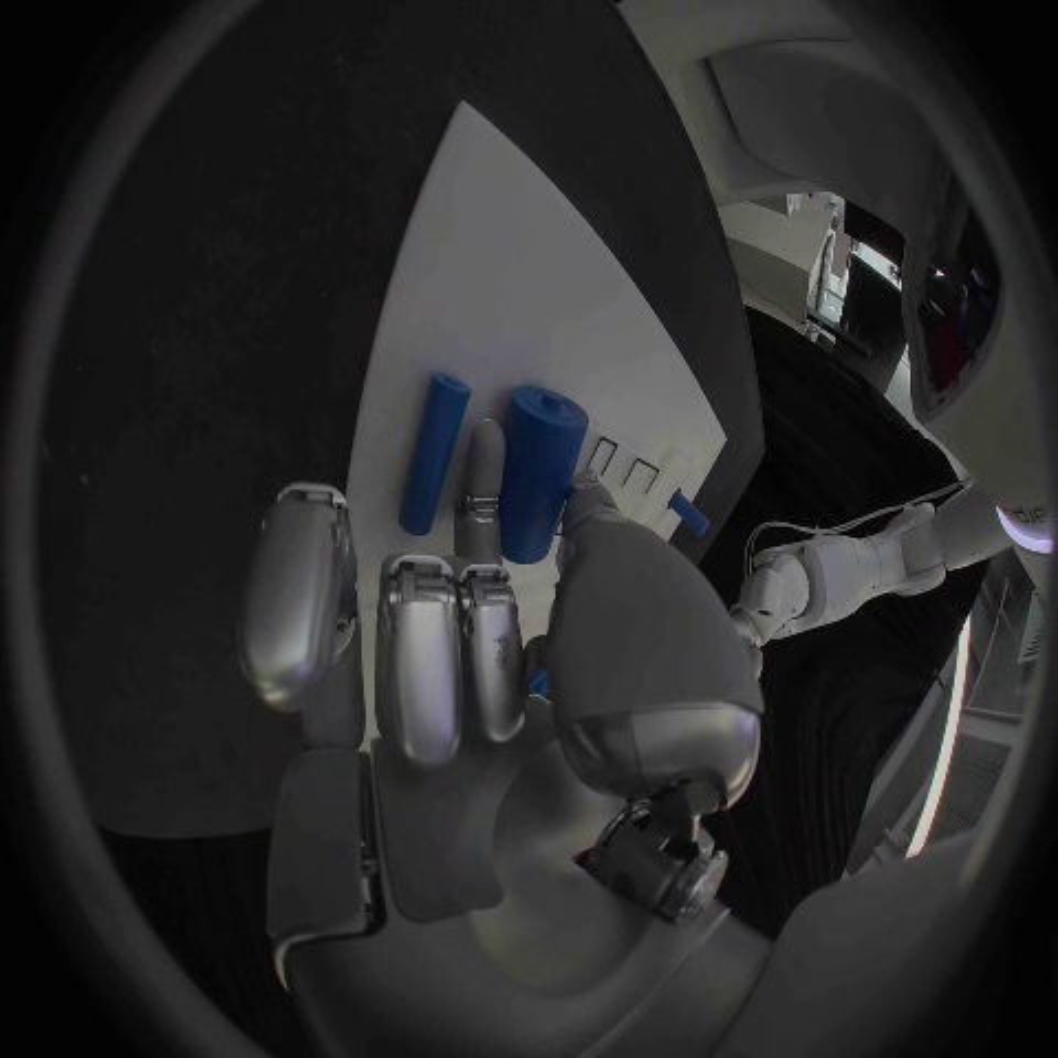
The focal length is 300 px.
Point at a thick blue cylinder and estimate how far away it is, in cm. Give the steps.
Pixel: (536, 461)
Edges: (504, 474), (572, 476)
Span in pixels = sqrt((572 - 504)^2 + (476 - 474)^2) = 68 px
Real span: about 2.8 cm
Depth = focal length * real span / span in pixels = 300 * 2.8 / 68 = 12.4 cm
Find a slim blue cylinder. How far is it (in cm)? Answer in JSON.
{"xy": [433, 452], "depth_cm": 10.1}
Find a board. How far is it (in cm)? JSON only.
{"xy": [450, 289], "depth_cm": 8.7}
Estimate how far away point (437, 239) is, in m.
0.075
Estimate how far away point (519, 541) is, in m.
0.133
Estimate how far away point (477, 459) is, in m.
0.116
